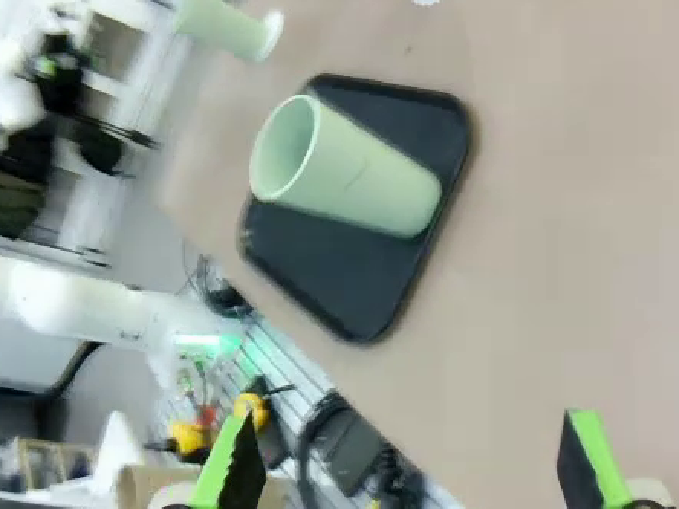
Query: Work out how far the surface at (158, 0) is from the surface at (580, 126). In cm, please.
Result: 403.8cm
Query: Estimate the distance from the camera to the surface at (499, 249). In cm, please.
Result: 44.4cm
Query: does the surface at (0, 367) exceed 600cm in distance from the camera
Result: no
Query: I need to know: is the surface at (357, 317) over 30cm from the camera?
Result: yes
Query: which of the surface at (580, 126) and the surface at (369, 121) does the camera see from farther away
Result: the surface at (369, 121)
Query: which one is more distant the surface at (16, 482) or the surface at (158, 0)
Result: the surface at (158, 0)
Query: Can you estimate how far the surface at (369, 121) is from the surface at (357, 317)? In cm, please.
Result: 22.4cm
